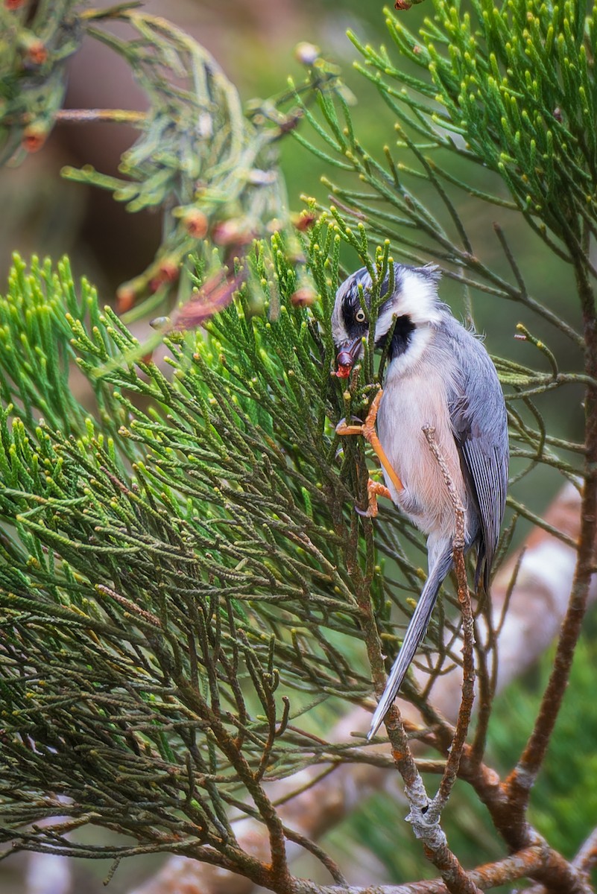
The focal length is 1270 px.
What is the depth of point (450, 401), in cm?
30.7
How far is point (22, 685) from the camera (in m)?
0.245
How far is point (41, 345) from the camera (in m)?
0.280
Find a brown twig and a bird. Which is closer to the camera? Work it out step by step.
Brown twig: at (466, 629), depth ≈ 23.2 cm
Bird: at (417, 403), depth ≈ 30.1 cm
Compare the depths: 23.2 < 30.1
Answer: brown twig
